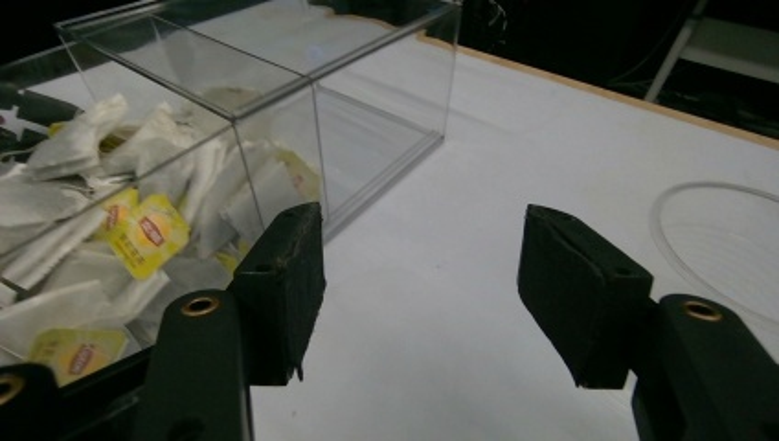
The photo places the white packet at (67,155) at a depth of 19.6 cm.
The yellow tag at (149,236) has a width of 3.0 cm.
